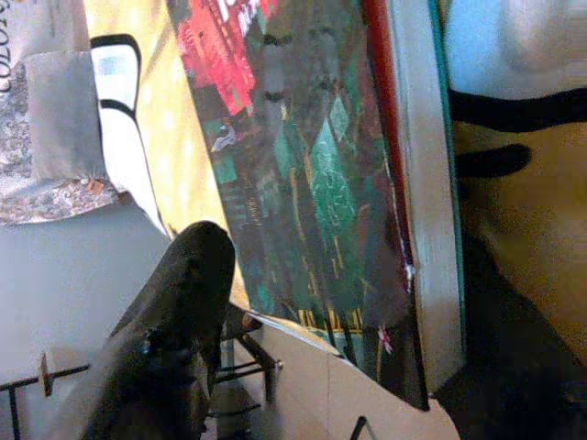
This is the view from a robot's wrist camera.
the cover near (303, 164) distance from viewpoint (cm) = 9.8
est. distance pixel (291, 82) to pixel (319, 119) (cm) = 1.5
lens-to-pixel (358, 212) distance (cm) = 7.8
